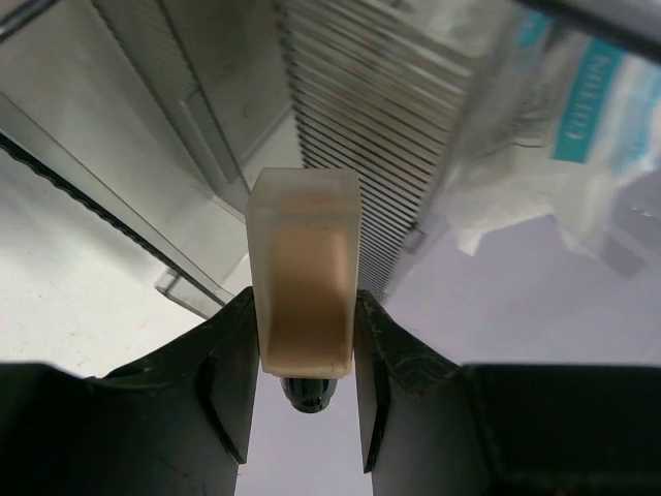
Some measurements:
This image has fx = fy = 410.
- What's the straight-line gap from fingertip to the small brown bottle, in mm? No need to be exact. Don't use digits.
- thirty millimetres
